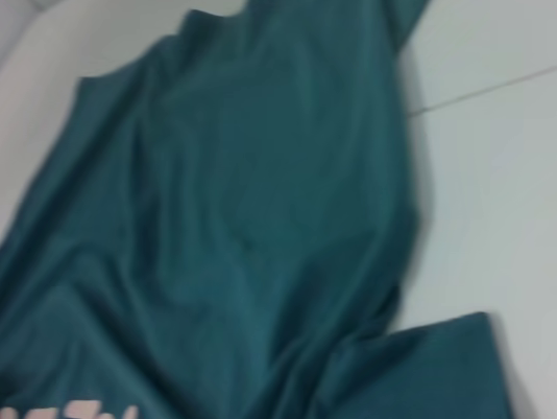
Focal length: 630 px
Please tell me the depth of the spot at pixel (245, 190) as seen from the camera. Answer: The spot at pixel (245, 190) sits about 45.8 centimeters away.
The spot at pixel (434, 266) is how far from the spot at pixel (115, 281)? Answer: Roughly 25.8 centimeters.
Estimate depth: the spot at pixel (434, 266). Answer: The spot at pixel (434, 266) sits about 32.0 centimeters away.
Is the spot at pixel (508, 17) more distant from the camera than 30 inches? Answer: No.
